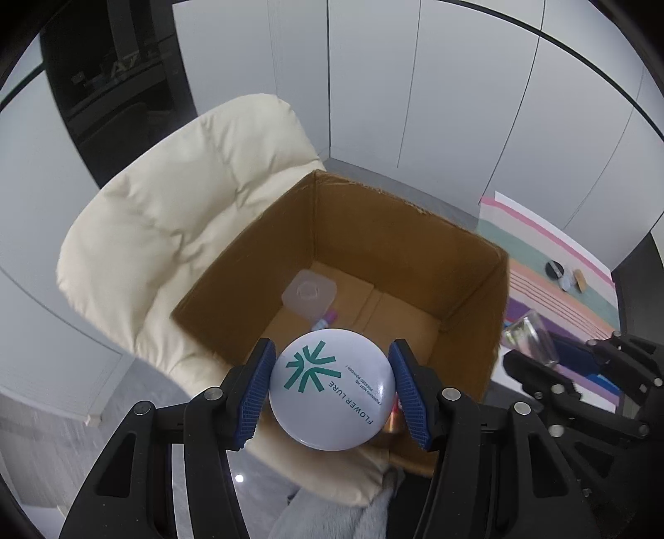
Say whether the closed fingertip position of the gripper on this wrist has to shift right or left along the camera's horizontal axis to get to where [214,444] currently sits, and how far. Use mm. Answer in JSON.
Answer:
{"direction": "left", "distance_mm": 32}

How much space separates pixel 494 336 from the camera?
0.746 feet

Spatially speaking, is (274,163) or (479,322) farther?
(274,163)

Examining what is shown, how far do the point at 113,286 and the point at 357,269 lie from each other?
1.338 feet

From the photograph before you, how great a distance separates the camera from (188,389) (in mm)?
294

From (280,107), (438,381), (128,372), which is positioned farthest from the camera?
(128,372)

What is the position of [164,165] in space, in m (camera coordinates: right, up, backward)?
(-0.254, 0.177, -0.302)

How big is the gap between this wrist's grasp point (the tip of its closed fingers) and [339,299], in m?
0.342

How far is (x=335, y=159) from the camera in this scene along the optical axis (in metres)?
1.433

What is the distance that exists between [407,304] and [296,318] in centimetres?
21.0

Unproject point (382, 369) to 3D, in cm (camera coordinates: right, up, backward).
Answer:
(2.3, -3.9, -10.6)

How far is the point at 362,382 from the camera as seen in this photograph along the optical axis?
0.337ft

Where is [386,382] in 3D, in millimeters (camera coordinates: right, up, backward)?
(25, -45, -104)

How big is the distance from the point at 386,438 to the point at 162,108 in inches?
42.58

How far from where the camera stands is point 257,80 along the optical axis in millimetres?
707

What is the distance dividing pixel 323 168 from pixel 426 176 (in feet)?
3.017

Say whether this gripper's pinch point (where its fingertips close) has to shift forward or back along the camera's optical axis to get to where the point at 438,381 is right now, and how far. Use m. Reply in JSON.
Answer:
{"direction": "back", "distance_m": 0.042}

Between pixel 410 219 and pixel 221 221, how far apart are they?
0.319m

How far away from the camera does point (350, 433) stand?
9.5 cm

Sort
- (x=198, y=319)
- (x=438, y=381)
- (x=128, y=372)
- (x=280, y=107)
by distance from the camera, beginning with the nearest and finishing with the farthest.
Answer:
(x=438, y=381)
(x=198, y=319)
(x=280, y=107)
(x=128, y=372)

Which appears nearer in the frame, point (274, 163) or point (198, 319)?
point (198, 319)

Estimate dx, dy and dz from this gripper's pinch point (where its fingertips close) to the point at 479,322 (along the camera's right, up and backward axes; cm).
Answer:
(19.3, -1.9, -15.8)

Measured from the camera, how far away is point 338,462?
25.8 centimetres

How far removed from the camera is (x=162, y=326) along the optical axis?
30.6 cm

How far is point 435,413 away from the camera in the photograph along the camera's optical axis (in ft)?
0.235

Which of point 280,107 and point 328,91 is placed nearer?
point 280,107

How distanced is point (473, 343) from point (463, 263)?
11.7cm
